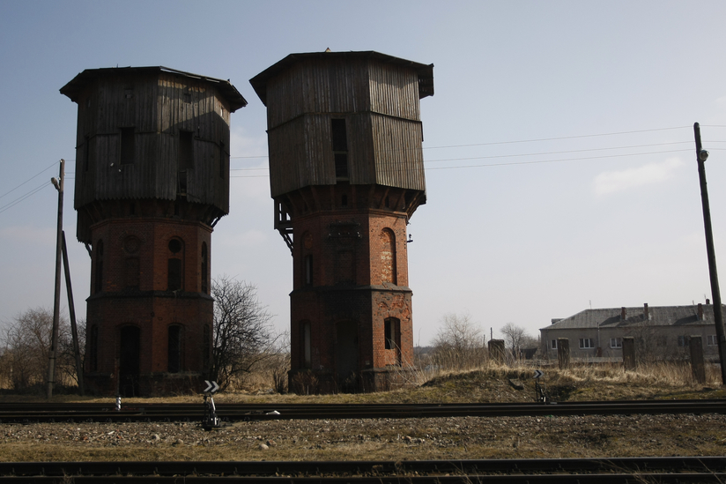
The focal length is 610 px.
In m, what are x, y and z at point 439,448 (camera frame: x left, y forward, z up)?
(-1.21, 9.79, -3.27)

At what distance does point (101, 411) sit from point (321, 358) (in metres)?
10.1

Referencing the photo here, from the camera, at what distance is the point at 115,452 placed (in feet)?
31.8

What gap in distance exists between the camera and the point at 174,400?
67.3 feet

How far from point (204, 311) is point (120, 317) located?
3.61m

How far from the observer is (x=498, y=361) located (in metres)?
22.2

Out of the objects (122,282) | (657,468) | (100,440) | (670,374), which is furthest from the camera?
(122,282)

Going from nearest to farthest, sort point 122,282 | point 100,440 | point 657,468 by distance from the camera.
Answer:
point 657,468 → point 100,440 → point 122,282

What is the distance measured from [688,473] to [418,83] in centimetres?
2201

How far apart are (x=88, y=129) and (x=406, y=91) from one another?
14.0 meters

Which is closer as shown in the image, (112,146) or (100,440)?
(100,440)

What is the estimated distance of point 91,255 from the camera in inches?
1060

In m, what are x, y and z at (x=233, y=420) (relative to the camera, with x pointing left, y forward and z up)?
(2.79, 13.18, -3.82)

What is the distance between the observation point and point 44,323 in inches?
1692

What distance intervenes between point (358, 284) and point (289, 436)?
13.2 meters

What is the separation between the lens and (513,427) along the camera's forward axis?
1128 cm

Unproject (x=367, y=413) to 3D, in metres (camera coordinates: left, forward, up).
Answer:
(-0.10, 13.16, -3.65)

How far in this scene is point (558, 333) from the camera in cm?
6261

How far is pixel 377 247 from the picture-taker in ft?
79.9

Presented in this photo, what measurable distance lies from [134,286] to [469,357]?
47.9 ft

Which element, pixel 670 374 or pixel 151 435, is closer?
pixel 151 435

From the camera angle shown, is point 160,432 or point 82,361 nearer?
point 160,432

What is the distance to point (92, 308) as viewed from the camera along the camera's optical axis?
84.1 ft
